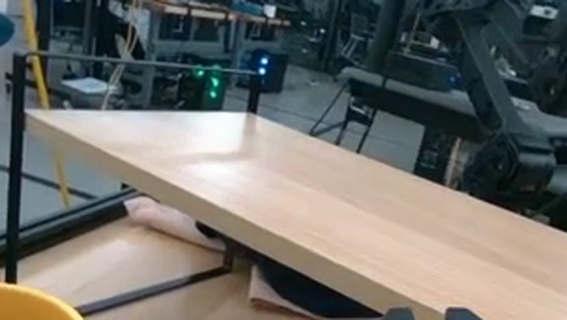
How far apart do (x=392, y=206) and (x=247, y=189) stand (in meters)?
0.09

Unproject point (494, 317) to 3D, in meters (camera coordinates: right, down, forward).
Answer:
(0.087, 0.064, 0.235)

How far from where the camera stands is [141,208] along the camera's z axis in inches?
24.03

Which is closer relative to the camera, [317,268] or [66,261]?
[317,268]

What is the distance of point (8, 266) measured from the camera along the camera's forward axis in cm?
42.5

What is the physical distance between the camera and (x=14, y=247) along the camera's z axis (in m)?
0.42

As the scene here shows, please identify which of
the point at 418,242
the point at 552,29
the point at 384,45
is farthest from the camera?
the point at 384,45

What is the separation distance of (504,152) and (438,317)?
525 millimetres

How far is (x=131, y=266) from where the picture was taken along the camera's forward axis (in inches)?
20.70

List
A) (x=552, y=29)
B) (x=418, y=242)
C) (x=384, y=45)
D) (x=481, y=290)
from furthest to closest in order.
(x=384, y=45) > (x=552, y=29) > (x=418, y=242) > (x=481, y=290)

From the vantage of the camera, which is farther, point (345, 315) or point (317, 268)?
point (345, 315)

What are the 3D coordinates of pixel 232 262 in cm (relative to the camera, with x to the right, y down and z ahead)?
(-4.5, 9.4, 55.7)

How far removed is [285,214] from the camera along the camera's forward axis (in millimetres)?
307

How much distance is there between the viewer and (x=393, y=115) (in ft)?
4.32

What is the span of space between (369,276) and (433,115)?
1.02 meters

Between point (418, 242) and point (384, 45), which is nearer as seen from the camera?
point (418, 242)

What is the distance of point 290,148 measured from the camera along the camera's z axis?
17.34 inches

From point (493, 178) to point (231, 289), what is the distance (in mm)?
373

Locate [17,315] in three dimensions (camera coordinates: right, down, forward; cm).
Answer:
(-10.4, 6.2, 25.1)

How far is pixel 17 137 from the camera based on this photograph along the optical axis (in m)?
0.40

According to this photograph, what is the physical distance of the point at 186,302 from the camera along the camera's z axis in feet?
1.60

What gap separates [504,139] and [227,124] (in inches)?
15.21

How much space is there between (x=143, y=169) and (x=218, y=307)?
187 millimetres
